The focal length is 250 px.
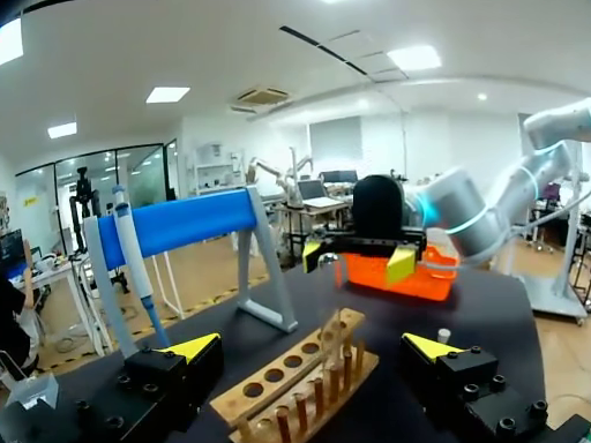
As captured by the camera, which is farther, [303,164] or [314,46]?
[303,164]

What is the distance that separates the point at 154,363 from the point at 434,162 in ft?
17.60

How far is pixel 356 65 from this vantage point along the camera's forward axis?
283.8cm

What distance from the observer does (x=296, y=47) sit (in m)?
2.36

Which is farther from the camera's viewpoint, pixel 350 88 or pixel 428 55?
pixel 350 88

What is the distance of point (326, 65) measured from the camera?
2872 mm

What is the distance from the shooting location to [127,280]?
105.49 inches

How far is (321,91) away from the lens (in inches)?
157.14

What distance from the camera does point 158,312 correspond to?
6.324 feet

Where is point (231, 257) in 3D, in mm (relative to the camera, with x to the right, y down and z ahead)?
(-898, 495, 3324)

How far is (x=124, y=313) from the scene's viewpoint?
1.88 m

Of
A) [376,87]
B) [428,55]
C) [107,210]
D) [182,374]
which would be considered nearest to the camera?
[182,374]

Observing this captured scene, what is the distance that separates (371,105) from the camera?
451.6 centimetres

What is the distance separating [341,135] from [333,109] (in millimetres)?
977

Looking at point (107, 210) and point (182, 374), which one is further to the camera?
point (107, 210)

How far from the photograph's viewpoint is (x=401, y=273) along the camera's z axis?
20.9 cm

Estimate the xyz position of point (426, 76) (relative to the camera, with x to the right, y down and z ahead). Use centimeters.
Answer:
(191.9, -228.6, 287.5)

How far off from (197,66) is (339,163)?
164.83 inches

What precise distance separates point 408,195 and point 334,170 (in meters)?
5.83

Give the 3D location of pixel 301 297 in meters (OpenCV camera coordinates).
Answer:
(0.014, 0.181, 0.568)

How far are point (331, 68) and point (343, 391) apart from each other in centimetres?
367.1

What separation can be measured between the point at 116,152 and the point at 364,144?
5725 millimetres

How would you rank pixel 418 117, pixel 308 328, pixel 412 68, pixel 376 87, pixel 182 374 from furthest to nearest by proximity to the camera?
pixel 418 117, pixel 376 87, pixel 412 68, pixel 308 328, pixel 182 374
